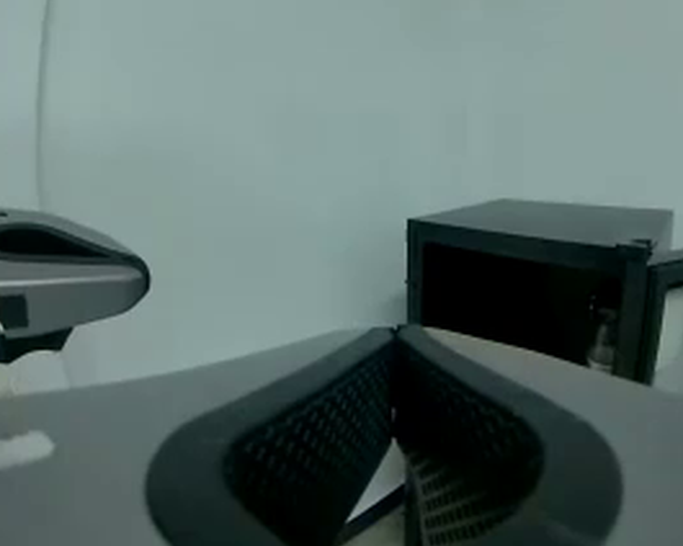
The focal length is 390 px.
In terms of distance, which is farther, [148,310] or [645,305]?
[148,310]

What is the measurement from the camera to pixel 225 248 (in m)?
0.743

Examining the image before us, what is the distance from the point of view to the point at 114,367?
673 millimetres

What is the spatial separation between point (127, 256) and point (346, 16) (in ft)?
2.601

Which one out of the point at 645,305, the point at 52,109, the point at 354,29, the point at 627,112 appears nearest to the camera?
the point at 645,305

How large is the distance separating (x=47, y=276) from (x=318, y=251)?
2.323ft

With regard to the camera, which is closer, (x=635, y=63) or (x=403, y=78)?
(x=635, y=63)

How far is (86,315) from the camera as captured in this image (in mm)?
186

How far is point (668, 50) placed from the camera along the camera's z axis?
1.657 ft

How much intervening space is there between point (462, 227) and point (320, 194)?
1.221 ft

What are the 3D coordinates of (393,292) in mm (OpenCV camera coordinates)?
(135, 54, 1051)

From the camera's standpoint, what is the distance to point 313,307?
2.959 feet

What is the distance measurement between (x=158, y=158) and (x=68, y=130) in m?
0.152

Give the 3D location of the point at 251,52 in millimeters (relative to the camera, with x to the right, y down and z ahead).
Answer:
(-185, -405, 656)

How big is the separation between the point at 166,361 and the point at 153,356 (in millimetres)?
26

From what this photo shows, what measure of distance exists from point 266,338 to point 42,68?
63.7cm

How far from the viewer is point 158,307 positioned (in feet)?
2.284

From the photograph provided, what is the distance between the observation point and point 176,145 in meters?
0.635

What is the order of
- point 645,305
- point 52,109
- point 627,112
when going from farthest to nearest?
point 627,112 > point 52,109 > point 645,305

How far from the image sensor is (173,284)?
70.3 cm

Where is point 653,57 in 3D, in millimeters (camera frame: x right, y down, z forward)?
(617, -387, 534)

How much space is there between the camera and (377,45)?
0.820 m
